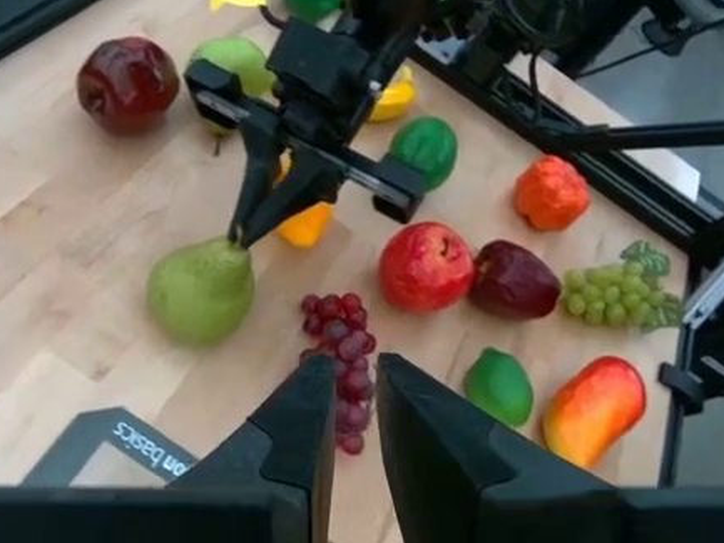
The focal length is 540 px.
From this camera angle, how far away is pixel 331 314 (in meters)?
0.436

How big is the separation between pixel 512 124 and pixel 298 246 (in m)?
0.356

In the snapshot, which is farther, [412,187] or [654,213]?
[654,213]

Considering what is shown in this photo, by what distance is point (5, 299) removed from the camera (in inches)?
14.24

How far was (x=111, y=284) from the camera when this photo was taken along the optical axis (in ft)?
1.312

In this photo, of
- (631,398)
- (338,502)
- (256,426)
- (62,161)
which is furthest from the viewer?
(631,398)

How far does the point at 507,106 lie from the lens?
2.262 ft

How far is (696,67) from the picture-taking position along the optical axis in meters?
3.092

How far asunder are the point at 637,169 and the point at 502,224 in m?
0.248

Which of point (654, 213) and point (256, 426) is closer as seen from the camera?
point (256, 426)

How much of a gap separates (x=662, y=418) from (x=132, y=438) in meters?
0.512

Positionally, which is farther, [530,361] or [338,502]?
[530,361]

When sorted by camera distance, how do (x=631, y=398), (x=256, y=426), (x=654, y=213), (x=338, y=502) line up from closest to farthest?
(x=256, y=426) → (x=338, y=502) → (x=631, y=398) → (x=654, y=213)

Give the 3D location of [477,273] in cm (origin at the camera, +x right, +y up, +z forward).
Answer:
(10.6, -0.2, 52.0)

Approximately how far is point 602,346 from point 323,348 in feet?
1.076

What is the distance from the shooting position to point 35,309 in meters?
0.368

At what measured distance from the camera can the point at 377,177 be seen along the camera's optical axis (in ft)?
1.170

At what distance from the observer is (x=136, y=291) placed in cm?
40.6

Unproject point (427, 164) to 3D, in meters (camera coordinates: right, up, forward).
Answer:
(0.061, 0.103, 0.535)

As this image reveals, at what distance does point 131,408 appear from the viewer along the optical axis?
36.5 cm

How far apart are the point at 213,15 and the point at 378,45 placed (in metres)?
0.305

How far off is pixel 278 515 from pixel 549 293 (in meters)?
0.510

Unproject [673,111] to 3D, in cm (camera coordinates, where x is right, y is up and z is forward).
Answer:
(147.2, 76.3, 276.3)
